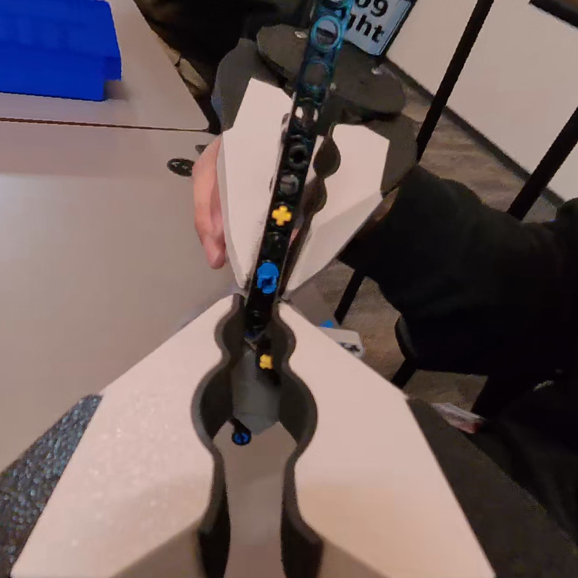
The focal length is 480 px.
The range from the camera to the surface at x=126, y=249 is 391 mm.
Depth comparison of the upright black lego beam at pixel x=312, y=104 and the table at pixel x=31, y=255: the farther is the table.
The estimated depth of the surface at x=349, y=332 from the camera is 293 mm.
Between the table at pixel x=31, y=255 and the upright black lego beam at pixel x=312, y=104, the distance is 306 mm.
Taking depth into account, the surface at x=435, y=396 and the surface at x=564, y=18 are 990 mm apart.
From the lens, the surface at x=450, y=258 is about 356 mm away.
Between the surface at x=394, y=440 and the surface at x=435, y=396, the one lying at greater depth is the surface at x=435, y=396.
